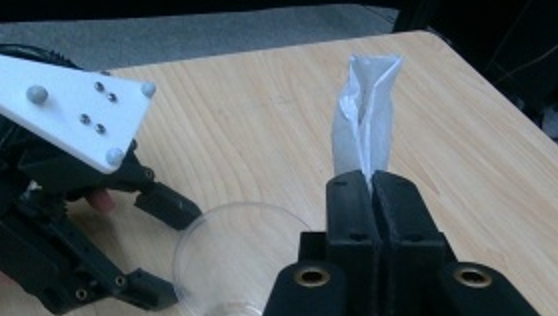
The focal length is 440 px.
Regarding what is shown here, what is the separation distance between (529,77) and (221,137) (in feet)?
4.103

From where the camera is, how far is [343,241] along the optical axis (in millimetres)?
78

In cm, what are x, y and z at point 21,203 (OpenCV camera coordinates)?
(-11.5, 2.1, 20.6)

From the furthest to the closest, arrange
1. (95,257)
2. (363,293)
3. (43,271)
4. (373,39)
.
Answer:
(373,39) → (95,257) → (43,271) → (363,293)

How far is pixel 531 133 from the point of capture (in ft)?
1.507

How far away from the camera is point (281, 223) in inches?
8.79

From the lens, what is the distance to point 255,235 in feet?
0.757

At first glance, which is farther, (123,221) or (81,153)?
(123,221)

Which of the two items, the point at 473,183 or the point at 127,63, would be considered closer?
the point at 473,183

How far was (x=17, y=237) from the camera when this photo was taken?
0.647ft

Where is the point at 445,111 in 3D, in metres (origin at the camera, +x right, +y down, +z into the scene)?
(0.180, -0.051, 0.460)

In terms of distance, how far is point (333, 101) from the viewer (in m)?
0.441

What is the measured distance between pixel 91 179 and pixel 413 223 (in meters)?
0.167

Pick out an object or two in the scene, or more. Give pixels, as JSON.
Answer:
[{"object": "small white packet", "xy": [365, 113]}]

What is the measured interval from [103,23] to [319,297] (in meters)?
1.451

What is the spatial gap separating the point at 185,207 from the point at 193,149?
0.079 metres

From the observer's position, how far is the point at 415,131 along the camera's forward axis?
1.409 ft

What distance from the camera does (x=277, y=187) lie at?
35.1 centimetres
